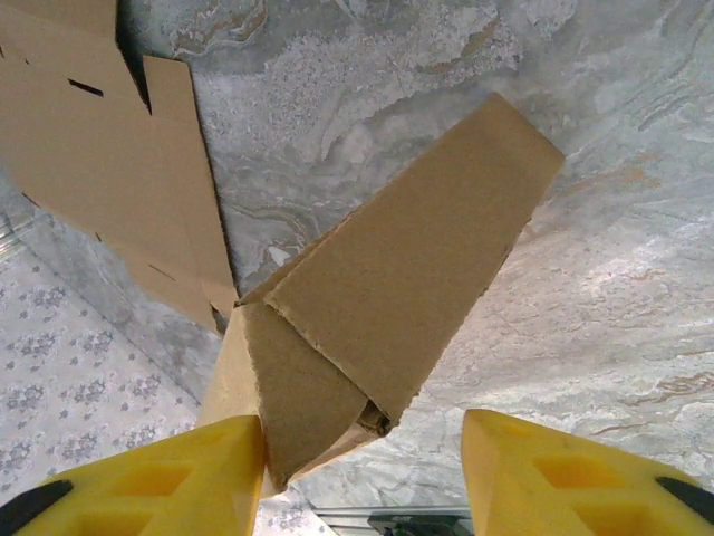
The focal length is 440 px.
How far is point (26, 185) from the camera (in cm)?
53.2
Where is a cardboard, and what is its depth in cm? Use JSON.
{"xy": [333, 345], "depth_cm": 9.8}
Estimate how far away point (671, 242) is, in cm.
17.5
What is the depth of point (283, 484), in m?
0.086
